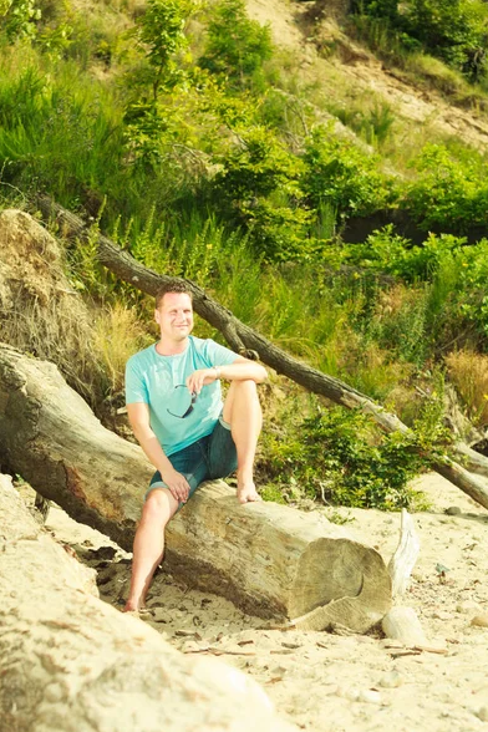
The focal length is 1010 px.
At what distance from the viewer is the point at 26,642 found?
318 cm

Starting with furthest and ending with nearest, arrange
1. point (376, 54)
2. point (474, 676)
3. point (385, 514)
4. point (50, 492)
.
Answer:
point (376, 54) → point (385, 514) → point (50, 492) → point (474, 676)

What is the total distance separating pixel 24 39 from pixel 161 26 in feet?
6.02

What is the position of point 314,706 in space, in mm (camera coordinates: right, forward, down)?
(250, 3598, 1209)

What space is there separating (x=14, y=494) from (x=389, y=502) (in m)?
3.32

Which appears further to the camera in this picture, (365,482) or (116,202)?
(116,202)

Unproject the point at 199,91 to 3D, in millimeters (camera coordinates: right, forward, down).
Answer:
(-497, 11376, -3086)

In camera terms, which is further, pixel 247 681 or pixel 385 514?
pixel 385 514

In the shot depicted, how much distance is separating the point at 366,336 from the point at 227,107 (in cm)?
314

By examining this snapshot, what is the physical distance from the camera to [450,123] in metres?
18.8

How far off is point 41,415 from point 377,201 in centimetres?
818

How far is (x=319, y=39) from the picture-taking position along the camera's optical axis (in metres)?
20.5

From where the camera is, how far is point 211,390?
5.21 metres

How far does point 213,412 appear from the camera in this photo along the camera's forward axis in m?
5.24

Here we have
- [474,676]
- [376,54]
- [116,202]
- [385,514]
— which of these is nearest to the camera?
[474,676]

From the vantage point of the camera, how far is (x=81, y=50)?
50.0 feet

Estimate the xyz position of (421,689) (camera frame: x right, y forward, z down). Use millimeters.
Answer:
(667, 3807, 1214)

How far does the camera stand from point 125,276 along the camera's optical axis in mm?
8617

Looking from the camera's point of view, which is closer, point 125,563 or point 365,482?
point 125,563

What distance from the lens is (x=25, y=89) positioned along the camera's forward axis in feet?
34.3

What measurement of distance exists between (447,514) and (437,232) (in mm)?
6269

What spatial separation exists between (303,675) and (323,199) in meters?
9.37

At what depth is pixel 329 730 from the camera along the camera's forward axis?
3405 millimetres
